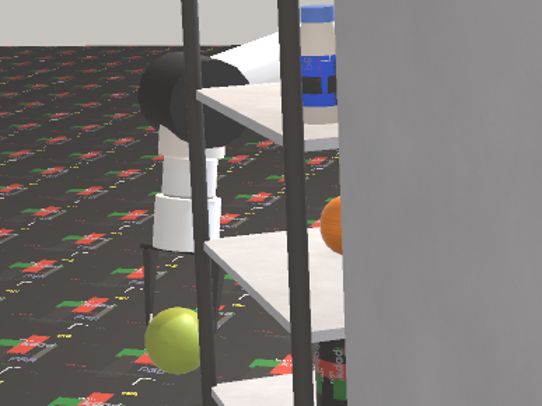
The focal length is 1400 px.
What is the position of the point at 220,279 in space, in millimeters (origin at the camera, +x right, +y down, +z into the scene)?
(-61, 93, 1712)

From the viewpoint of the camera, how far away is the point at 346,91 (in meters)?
0.488

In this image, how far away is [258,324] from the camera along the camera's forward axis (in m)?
2.287

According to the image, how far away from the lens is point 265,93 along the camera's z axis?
4.583 feet

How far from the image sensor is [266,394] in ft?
4.864

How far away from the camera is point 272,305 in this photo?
123.8 cm

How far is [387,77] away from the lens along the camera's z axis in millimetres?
444

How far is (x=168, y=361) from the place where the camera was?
1705mm

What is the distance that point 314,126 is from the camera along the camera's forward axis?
1.187m
